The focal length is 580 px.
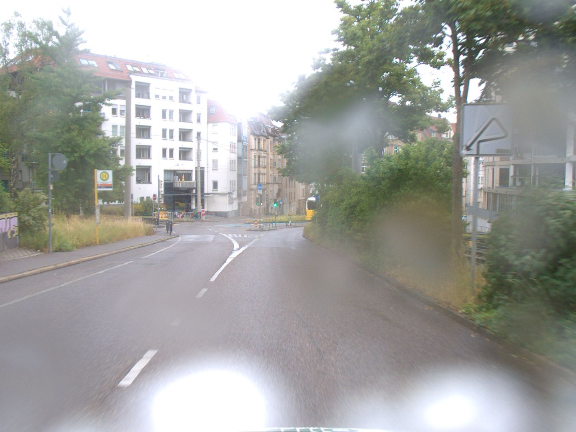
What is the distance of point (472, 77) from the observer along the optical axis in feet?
38.5

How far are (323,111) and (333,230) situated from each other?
8834 millimetres

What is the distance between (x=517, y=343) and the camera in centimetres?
698

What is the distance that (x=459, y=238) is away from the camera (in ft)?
39.8

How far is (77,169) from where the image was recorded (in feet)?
121

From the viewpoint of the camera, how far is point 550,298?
7280 mm

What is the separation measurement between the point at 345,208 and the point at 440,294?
42.2 ft

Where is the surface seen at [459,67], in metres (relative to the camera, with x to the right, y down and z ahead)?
(3.46, -2.85, 11.73)

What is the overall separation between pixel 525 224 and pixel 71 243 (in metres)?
20.7

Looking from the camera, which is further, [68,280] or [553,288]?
[68,280]

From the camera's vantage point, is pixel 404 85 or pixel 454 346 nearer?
pixel 454 346

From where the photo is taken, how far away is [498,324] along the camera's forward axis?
783 cm

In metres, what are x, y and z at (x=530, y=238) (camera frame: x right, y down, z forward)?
(3.29, 0.29, 7.91)

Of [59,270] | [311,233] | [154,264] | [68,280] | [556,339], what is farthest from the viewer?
[311,233]

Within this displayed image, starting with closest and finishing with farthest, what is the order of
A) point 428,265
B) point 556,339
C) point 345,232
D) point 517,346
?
point 556,339 < point 517,346 < point 428,265 < point 345,232

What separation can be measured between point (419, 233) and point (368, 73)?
4.04 metres

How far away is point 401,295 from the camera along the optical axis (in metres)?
11.9

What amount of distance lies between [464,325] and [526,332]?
182 centimetres

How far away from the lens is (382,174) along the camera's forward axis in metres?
15.4

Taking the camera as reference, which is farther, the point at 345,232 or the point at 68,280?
the point at 345,232

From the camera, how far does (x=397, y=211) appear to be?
14.8 meters

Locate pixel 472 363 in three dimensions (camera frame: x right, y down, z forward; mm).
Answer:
(2025, 1541, 6422)

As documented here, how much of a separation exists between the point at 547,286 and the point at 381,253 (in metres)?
9.70
